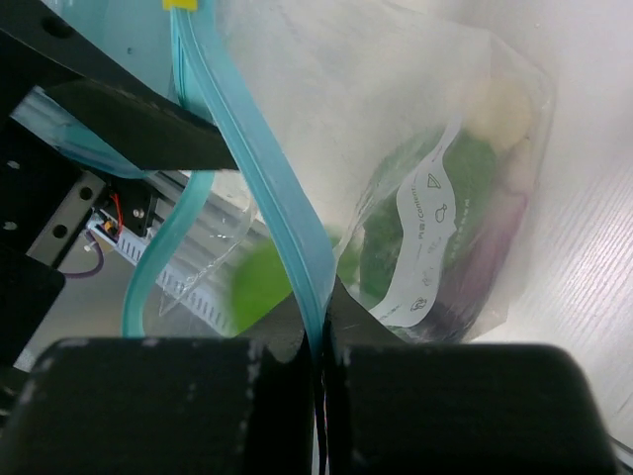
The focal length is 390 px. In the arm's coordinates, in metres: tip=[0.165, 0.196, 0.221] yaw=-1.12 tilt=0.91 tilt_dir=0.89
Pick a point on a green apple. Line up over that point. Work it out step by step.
Green apple: at (465, 173)
Going straight down, the gripper lands at: (437, 239)
Gap right in the image ~ 0.021 m
Gap up in the image ~ 0.053 m
Image right, in the arm's axes = (cos(yaw), sin(yaw)) = (cos(-1.12), sin(-1.12)) = (0.436, -0.900)
Image up, in the arm's axes = (-sin(yaw), cos(yaw)) = (0.900, 0.436)
Move = gap right * image right + gap up * image up = 0.021 * (0.436, -0.900) + 0.053 * (0.900, 0.436) = (0.057, 0.004) m
Goal = tip + move = (0.165, 0.196) + (0.057, 0.004) = (0.222, 0.200) m
Length of the move = sqrt(0.057**2 + 0.004**2) = 0.057 m
Already lined up (within 0.02 m)? 0.057 >= 0.02, so no
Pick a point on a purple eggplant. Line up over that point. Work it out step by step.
Purple eggplant: at (494, 247)
Going straight down, the gripper lands at: (437, 239)
Gap right in the image ~ 0.043 m
Gap up in the image ~ -0.005 m
Image right, in the arm's axes = (cos(yaw), sin(yaw)) = (cos(-1.12), sin(-1.12)) = (0.436, -0.900)
Image up, in the arm's axes = (-sin(yaw), cos(yaw)) = (0.900, 0.436)
Move = gap right * image right + gap up * image up = 0.043 * (0.436, -0.900) + (-0.005) * (0.900, 0.436) = (0.014, -0.041) m
Goal = tip + move = (0.165, 0.196) + (0.014, -0.041) = (0.179, 0.155) m
Length of the move = sqrt(0.014**2 + (-0.041)**2) = 0.043 m
Already lined up (within 0.02 m)? 0.043 >= 0.02, so no
